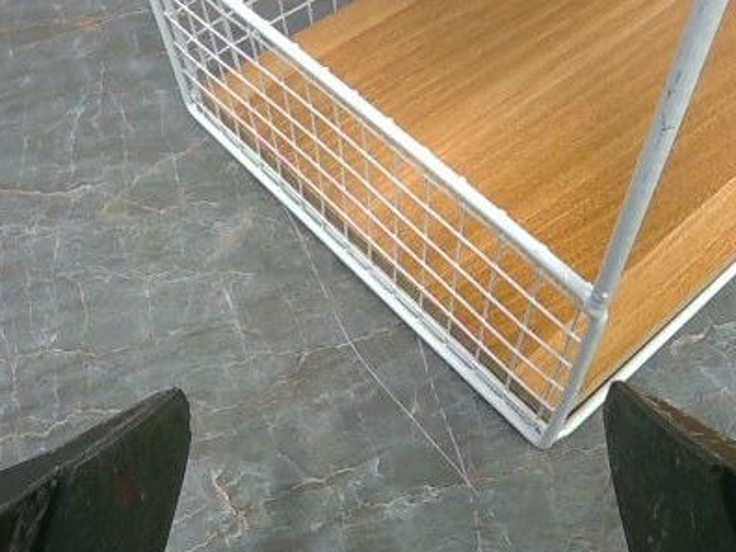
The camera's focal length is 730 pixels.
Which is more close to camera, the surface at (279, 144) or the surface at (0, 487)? surface at (0, 487)
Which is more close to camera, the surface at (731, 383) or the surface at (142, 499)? surface at (142, 499)
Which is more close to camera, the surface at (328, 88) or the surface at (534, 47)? surface at (328, 88)
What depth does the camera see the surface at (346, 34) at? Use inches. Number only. 12.1
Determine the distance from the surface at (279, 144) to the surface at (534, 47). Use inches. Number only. 4.4
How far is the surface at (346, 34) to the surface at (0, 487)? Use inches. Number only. 9.8
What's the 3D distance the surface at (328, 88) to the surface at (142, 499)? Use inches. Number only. 4.4
